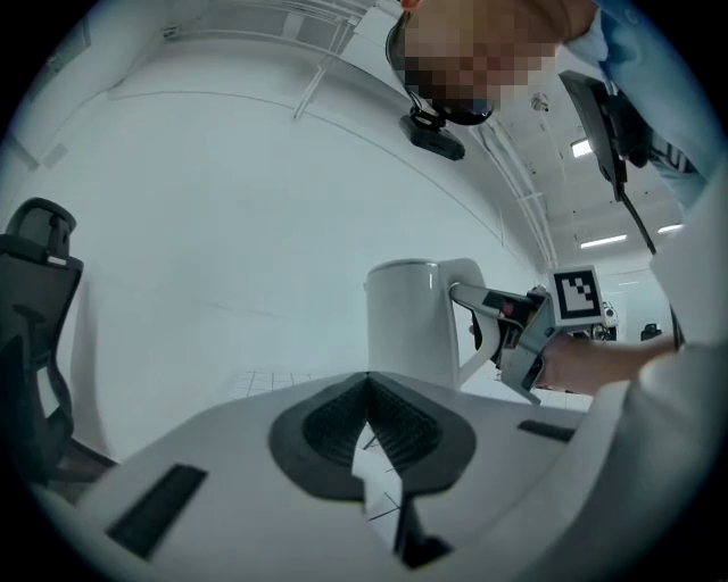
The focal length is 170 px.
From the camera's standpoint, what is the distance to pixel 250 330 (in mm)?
538

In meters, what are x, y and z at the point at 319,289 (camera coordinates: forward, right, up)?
(0.680, -0.187, 0.001)

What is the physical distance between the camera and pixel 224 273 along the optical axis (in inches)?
20.08

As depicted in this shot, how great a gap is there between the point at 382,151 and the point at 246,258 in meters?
1.026

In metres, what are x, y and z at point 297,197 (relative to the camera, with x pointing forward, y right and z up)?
(0.662, -0.293, 0.400)

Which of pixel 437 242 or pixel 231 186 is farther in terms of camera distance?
pixel 437 242

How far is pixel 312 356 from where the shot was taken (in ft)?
2.083

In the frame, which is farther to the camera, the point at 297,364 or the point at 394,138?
the point at 394,138

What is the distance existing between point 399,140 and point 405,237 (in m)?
0.832

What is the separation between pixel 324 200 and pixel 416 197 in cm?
64.7

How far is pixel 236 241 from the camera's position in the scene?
0.535m

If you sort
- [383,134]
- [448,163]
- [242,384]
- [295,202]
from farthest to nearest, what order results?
[448,163] → [383,134] → [295,202] → [242,384]

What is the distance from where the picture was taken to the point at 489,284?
4.820 feet

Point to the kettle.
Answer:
(410,324)

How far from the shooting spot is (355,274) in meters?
0.766

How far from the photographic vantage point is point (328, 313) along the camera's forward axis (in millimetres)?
688

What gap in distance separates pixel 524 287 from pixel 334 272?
320.9cm

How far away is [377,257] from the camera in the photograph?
83.3cm
